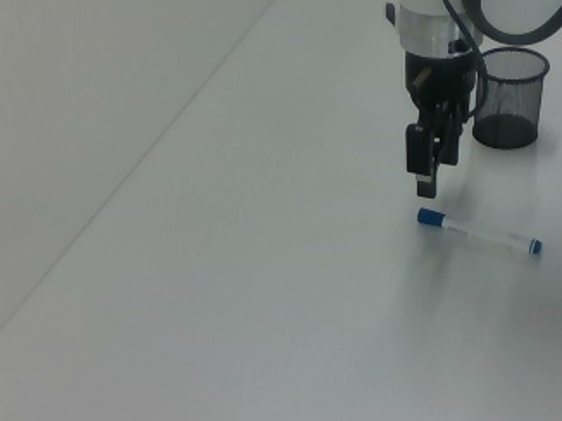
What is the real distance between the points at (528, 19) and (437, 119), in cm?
20.7
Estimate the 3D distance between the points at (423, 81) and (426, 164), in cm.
8.7
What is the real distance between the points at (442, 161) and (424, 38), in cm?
20.9
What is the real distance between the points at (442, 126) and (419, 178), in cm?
6.2
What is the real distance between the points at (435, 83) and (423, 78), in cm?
1.4
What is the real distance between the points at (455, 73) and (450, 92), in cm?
2.2
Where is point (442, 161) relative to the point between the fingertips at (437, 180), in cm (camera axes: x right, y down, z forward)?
1.1, -2.3, 2.7
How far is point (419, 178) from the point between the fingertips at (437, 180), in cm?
5.8
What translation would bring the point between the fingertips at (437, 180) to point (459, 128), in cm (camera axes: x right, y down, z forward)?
2.4, -5.8, -0.9
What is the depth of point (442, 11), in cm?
103.9
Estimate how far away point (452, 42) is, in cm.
105.7
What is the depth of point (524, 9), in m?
0.92
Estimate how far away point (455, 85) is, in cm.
109.3
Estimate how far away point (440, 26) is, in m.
1.05
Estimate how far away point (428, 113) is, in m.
1.11
